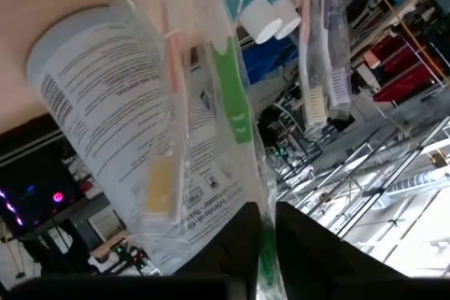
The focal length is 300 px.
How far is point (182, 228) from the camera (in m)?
0.20
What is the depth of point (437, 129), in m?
4.35
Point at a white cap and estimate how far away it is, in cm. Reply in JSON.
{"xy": [260, 21], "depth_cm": 19.3}
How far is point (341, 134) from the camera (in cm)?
492.9
